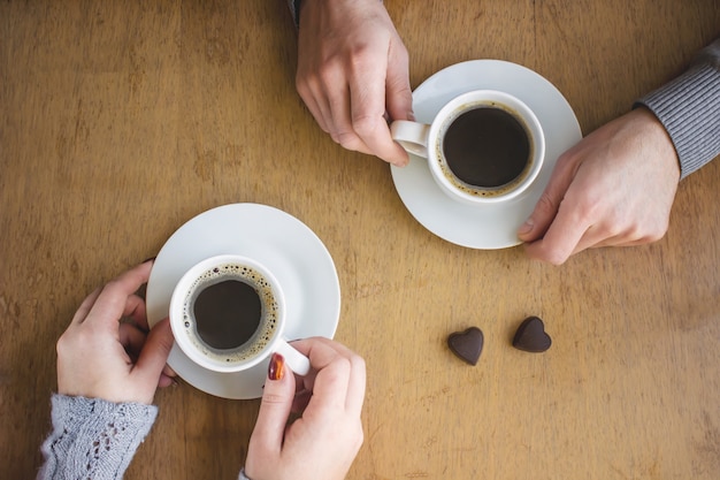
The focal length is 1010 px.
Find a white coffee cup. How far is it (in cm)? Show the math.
Position in the image: (488, 136)
Endpoints: (392, 137), (544, 152)
Size in the image = √((544 - 392)² + (152 - 137)²) = 153 px
True size ≈ 11.0 cm
Distance = focal length × true size / size in the image = 1010 × 11.0 / 153 = 72.6 cm
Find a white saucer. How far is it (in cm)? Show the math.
Position in the image: (263, 248)
Endpoints: (151, 324), (326, 250)
Size in the image = √((326 - 151)² + (324 - 250)²) = 190 px
True size ≈ 13.8 cm
Distance = focal length × true size / size in the image = 1010 × 13.8 / 190 = 73.4 cm
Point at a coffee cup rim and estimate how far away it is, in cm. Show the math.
Position in the image: (181, 299)
Endpoints: (215, 371), (231, 254)
Size in the image = √((231 - 215)² + (371 - 254)²) = 118 px
True size ≈ 8.1 cm
Distance = focal length × true size / size in the image = 1010 × 8.1 / 118 = 69.3 cm
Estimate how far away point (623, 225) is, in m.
0.711
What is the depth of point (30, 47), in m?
0.782
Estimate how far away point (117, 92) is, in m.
0.777
